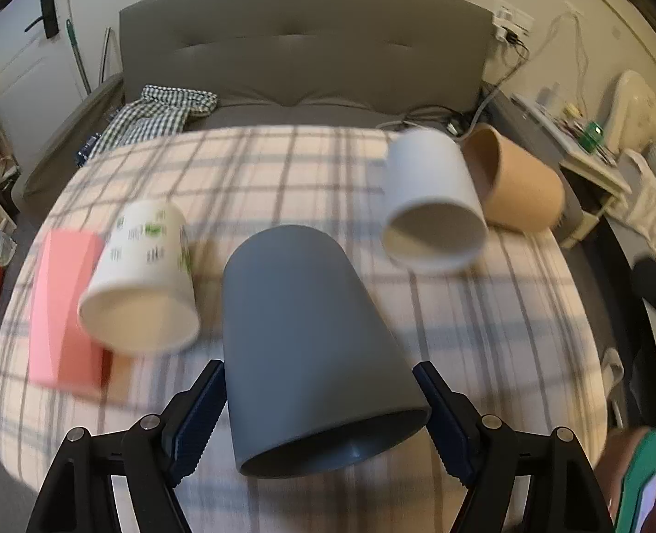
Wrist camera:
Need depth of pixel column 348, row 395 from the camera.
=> 2.8 in.
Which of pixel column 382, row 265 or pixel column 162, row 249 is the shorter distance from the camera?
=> Pixel column 162, row 249.
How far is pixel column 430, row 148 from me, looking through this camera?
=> 7.2 in.
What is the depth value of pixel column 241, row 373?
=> 3.4 in.
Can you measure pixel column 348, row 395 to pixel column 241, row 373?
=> 1.5 in.
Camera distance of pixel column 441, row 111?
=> 29.5 in.
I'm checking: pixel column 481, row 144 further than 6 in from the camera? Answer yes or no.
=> Yes.
